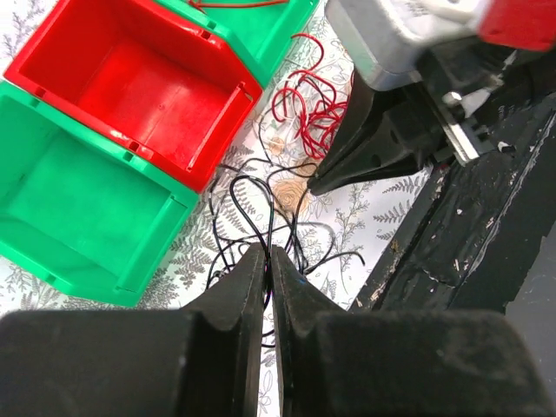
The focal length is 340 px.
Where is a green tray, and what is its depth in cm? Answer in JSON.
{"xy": [91, 216], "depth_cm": 34.2}
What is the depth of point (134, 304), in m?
0.31
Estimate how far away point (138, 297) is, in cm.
30.9
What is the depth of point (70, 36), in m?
0.30
